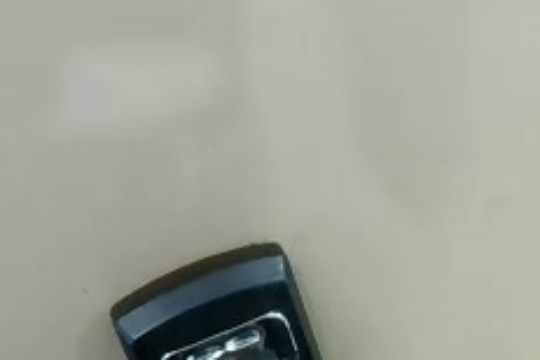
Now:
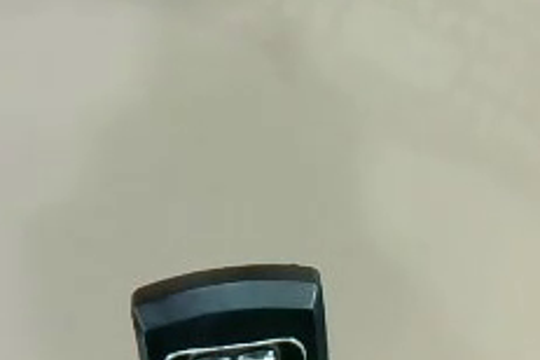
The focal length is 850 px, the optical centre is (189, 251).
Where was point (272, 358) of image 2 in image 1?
moved
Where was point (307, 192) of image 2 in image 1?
out of view
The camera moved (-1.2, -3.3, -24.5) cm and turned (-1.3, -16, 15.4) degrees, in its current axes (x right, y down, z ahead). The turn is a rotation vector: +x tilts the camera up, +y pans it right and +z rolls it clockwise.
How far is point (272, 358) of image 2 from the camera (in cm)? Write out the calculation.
Same point in image 1: it moved, so can't triangulate
Depth by eye ≈ 13.8 cm
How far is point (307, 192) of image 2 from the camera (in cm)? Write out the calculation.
Same point in image 1: out of view, so can't triangulate
Depth by eye ≈ 37.7 cm
